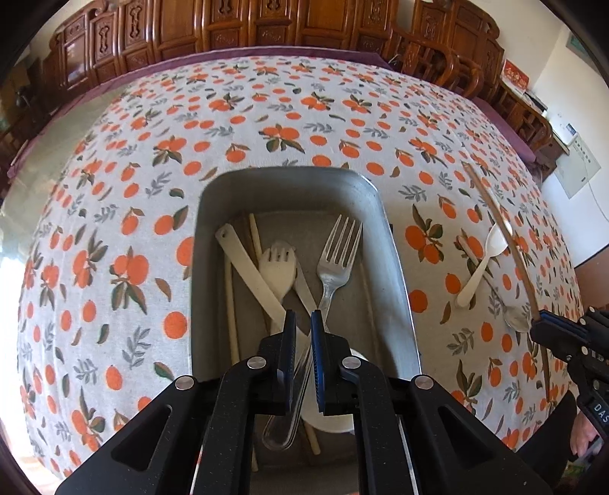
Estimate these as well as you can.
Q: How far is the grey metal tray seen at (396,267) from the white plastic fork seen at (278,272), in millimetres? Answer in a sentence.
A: The 3D distance between the grey metal tray seen at (396,267) and the white plastic fork seen at (278,272) comes to 76 millimetres.
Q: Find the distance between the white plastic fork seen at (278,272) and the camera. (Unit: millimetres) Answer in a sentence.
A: Looking through the camera, the white plastic fork seen at (278,272) is about 154 millimetres away.
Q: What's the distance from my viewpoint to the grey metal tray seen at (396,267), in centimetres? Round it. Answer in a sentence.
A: The z-distance from the camera to the grey metal tray seen at (396,267) is 13 centimetres.
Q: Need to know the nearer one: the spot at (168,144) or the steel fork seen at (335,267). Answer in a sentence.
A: When the spot at (168,144) and the steel fork seen at (335,267) are compared by distance to the camera, the closer is the steel fork seen at (335,267).
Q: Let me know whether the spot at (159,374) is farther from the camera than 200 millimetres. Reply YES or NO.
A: NO
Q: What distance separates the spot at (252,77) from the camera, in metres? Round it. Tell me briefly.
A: The spot at (252,77) is at a depth of 0.33 metres.
